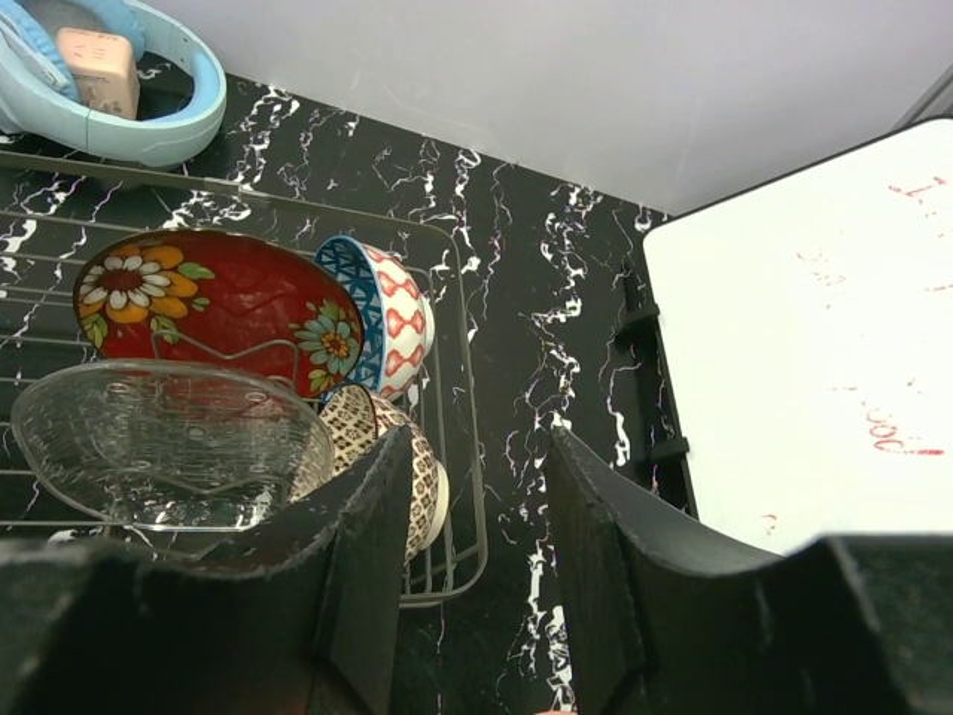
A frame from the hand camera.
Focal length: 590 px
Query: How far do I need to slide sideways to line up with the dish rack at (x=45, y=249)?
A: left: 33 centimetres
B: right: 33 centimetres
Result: A
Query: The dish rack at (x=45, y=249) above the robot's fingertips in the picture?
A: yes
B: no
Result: A
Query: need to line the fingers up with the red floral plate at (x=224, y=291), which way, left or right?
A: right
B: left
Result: B
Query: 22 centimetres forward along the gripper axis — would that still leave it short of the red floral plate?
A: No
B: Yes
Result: A
